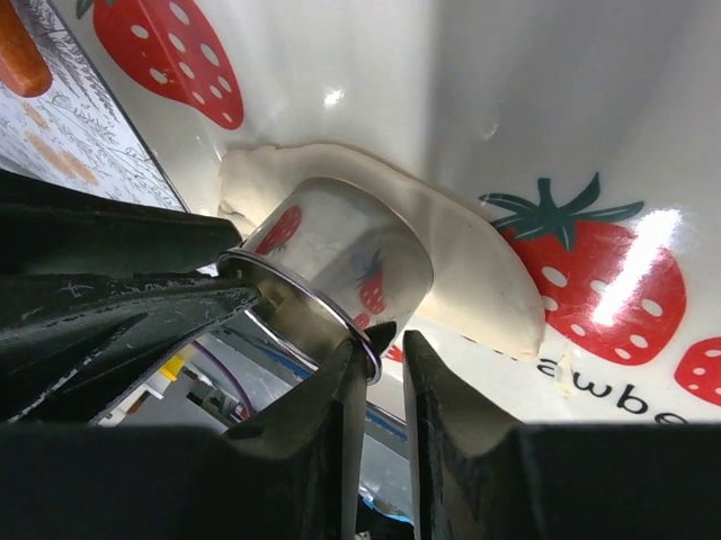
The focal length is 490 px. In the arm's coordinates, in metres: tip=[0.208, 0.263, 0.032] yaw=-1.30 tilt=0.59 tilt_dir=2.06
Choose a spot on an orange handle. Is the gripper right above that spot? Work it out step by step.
Orange handle: at (7, 45)
Where the gripper would land: (414, 294)
Error right in the image: about -0.178 m
Error up in the image: about 0.031 m
Image right, in the arm's axes = (cos(yaw), sin(yaw)) = (cos(-1.30), sin(-1.30)) = (0.267, -0.964)
Image up, in the arm's axes = (-sin(yaw), cos(yaw)) = (0.964, 0.267)
Move = error right * image right + error up * image up = -0.178 * (0.267, -0.964) + 0.031 * (0.964, 0.267) = (-0.018, 0.180) m
Goal = tip + move = (0.208, 0.263) + (-0.018, 0.180) = (0.190, 0.443) m
Distance to move = sqrt((-0.018)^2 + 0.180^2) = 0.181 m
Lined up (within 0.02 m)? 0.181 >= 0.02, so no
